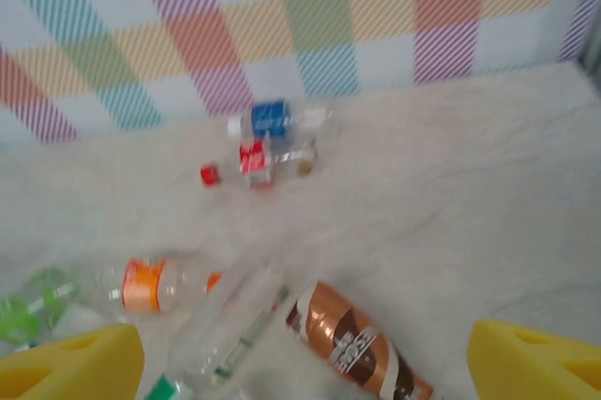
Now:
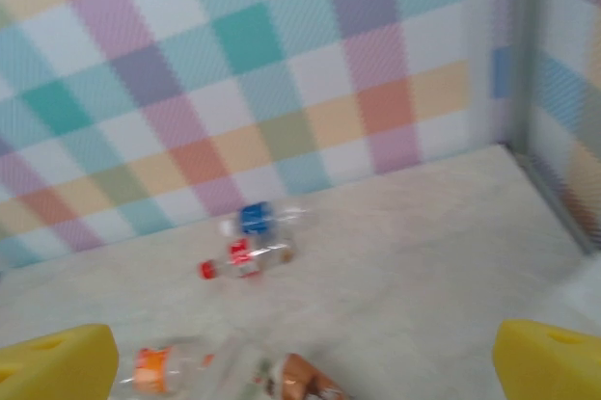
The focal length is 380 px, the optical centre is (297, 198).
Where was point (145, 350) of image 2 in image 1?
[134, 263]
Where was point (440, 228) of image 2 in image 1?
[494, 153]
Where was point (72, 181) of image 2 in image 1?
[38, 50]
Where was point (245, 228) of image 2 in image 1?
[256, 131]
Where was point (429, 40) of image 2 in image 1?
out of view
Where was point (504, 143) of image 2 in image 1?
[577, 59]
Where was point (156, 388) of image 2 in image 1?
[149, 306]
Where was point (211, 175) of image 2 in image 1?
[217, 62]
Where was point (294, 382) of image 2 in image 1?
[323, 315]
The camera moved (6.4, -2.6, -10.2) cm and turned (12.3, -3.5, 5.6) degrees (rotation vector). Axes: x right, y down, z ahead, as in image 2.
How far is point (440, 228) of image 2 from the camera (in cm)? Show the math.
Same point in image 1: (494, 153)
Lens distortion: small
Without the rotation = (494, 153) rotated by (-12.3, 3.5, -5.6) degrees = (521, 214)
Shift in x = 521 - 440 = 81 px
Pixels from centre = 521 - 297 = 224 px
Depth = (focal length × move right - pixels from centre × move ahead) / shift = (380 × 6.4 - 224 × (-10.2)) / 81 = (2432 - (-2284.8)) / 81 = 4716.8 / 81 = 58.2 cm
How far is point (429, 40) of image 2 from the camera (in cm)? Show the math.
Same point in image 1: out of view, so can't triangulate
Depth by eye ≈ 56.4 cm
